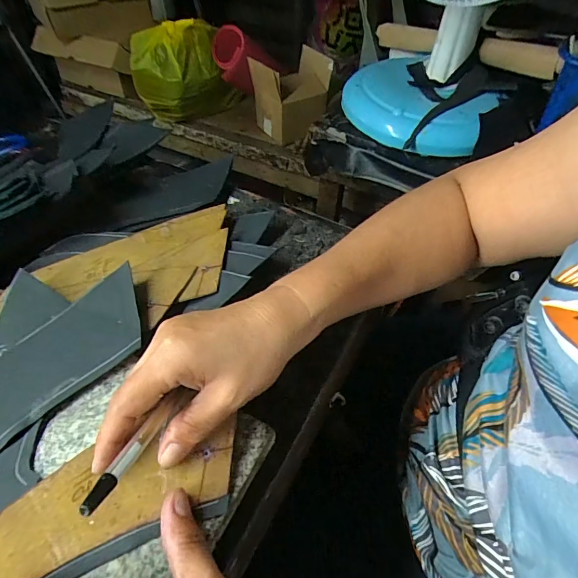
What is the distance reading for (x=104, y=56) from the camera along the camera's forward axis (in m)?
1.077

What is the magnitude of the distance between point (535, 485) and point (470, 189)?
0.215 metres

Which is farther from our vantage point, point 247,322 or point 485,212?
point 485,212

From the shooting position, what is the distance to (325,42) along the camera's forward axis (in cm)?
178.3

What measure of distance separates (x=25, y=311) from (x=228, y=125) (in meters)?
0.881

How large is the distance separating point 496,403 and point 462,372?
0.086m

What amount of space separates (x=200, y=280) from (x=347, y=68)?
6.276 feet

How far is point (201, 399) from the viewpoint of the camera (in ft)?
0.745

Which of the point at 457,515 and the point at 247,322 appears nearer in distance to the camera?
the point at 247,322

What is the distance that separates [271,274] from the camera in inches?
14.20

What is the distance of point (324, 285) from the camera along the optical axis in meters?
0.261

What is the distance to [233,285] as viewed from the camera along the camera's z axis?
0.330 m

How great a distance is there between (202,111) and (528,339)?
41.25 inches

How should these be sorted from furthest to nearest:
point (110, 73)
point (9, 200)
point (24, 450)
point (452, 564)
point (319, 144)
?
point (110, 73) > point (319, 144) > point (9, 200) > point (452, 564) > point (24, 450)

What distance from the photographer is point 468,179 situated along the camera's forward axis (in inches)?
12.92

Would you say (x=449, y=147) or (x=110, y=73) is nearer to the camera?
(x=449, y=147)

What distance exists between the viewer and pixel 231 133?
1.043m

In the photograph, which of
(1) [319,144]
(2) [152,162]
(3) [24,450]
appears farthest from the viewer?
(1) [319,144]

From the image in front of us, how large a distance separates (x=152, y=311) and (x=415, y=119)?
526 millimetres

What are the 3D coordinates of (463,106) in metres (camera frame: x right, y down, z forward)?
(0.280, -0.293, 0.635)

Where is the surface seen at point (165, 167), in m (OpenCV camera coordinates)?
(-0.146, -0.144, 0.468)

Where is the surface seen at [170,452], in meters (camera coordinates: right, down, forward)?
(-0.067, 0.093, 0.224)

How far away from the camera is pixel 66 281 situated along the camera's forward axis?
33.7 cm
